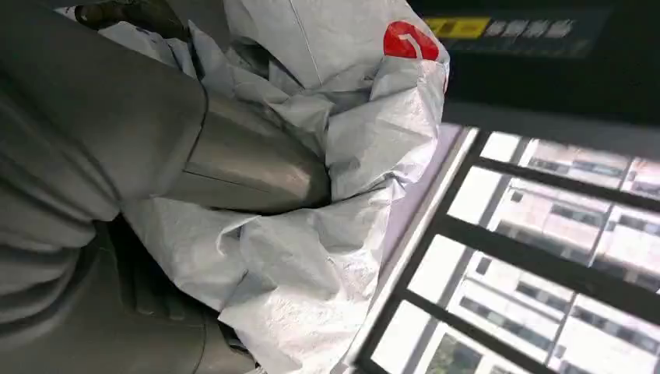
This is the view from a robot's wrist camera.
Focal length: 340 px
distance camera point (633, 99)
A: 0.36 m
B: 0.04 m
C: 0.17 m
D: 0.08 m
C
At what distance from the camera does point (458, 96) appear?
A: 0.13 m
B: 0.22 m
B
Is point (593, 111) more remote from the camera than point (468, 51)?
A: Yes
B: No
B
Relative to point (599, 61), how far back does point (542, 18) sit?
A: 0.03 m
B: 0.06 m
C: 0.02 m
A
